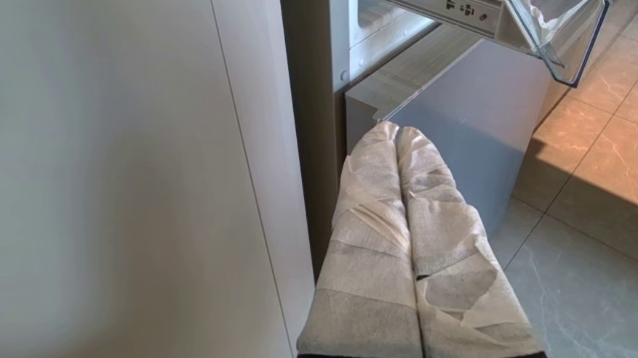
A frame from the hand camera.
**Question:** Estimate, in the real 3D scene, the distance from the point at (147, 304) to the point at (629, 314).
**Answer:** 115.2 cm

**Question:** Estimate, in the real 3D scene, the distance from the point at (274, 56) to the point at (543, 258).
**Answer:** 108.7 cm

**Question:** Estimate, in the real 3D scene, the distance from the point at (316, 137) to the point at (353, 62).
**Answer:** 9.7 cm

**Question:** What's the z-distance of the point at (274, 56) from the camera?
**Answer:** 42.0 cm

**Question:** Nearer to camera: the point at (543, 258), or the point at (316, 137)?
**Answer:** The point at (316, 137)

